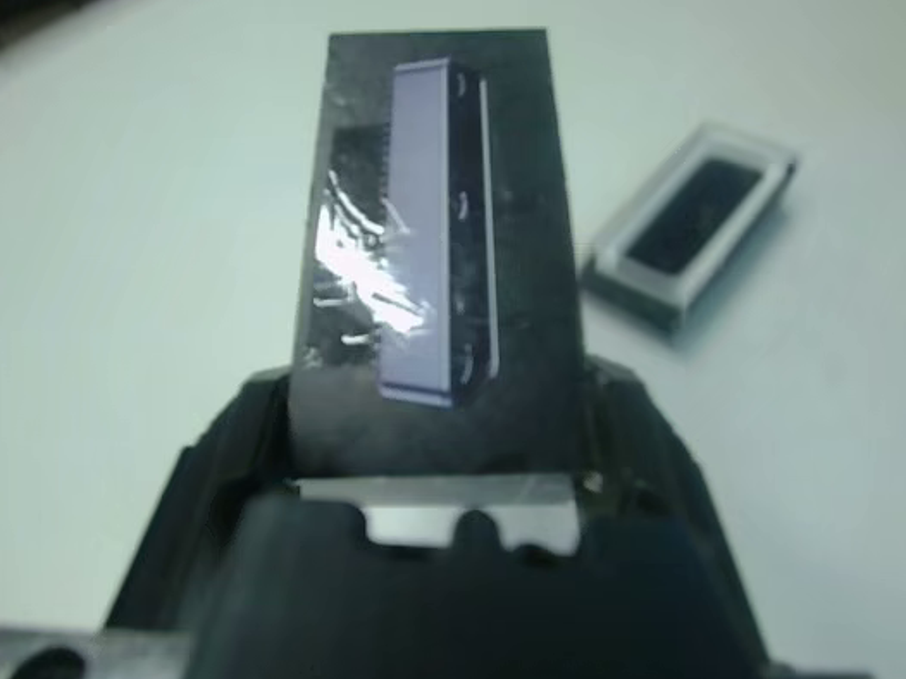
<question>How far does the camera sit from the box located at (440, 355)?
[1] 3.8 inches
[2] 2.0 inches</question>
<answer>1</answer>
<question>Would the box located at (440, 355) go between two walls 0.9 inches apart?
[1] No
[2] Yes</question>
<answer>1</answer>
